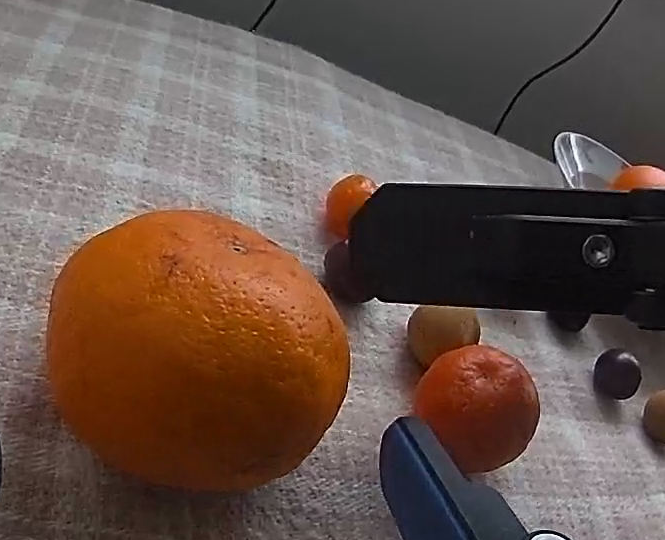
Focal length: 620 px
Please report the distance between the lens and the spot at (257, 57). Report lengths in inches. 12.7 inches
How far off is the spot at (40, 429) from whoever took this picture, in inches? 5.3 inches
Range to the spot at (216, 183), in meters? 0.237 meters
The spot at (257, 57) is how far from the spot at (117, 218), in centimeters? 16.5 centimeters
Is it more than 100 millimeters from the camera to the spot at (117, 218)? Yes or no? yes
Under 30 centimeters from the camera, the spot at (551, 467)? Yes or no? yes
